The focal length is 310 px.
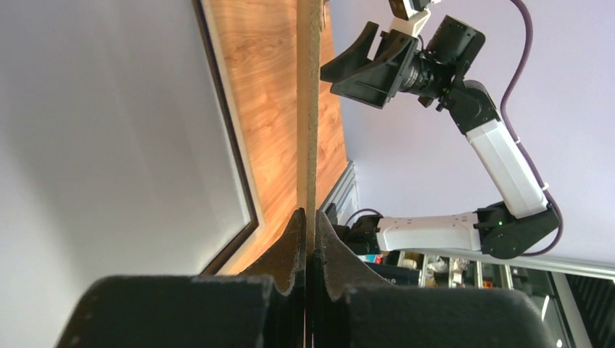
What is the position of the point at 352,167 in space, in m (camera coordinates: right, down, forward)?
(0.122, -0.029, 0.968)

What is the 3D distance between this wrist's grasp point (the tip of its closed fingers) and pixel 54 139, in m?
0.22

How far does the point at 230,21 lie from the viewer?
16.55 inches

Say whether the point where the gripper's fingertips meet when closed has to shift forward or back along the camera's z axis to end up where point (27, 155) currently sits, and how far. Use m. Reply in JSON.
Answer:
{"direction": "forward", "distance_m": 0.076}

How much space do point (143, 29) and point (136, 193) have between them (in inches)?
6.36

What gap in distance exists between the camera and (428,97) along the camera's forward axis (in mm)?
516

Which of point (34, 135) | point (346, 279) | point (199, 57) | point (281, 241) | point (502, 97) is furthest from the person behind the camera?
point (502, 97)

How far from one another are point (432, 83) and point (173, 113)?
0.37 m

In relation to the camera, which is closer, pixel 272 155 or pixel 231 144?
pixel 231 144

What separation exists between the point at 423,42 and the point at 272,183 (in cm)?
51.4

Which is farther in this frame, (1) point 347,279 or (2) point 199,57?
(2) point 199,57

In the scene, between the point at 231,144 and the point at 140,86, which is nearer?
the point at 140,86

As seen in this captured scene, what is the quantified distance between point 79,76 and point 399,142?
2.549 ft

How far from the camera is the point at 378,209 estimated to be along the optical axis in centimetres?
103.3

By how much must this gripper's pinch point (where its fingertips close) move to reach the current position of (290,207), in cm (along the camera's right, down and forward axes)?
(-4.2, 4.1, 45.5)

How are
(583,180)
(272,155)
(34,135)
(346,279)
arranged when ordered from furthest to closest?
1. (583,180)
2. (272,155)
3. (34,135)
4. (346,279)

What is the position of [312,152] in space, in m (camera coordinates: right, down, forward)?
(0.000, -0.008, 0.102)

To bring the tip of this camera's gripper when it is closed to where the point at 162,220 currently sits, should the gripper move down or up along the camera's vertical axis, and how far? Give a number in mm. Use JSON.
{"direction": "down", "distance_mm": 29}

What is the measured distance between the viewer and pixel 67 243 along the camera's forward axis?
252 mm

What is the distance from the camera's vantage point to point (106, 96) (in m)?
0.27

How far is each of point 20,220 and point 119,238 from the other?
0.08 metres

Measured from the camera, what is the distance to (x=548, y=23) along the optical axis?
2.108 feet

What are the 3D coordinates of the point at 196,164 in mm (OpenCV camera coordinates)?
(-141, -16, 378)

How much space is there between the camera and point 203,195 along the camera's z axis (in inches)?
15.37

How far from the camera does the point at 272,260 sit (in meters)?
0.09

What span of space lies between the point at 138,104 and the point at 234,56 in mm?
172

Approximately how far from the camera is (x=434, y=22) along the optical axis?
28.21 inches
